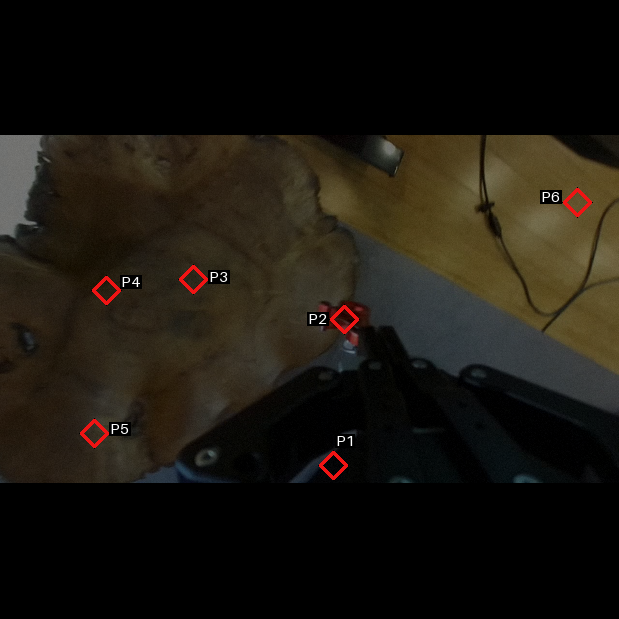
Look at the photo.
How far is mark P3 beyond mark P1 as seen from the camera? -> 8.0 inches.
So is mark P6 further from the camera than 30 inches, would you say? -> Yes.
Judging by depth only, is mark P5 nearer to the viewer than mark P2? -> No.
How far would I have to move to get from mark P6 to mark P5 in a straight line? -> 69.5 inches.
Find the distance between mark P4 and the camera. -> 10.7 inches.
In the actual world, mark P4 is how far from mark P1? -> 9.9 inches.
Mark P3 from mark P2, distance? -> 6.3 inches.
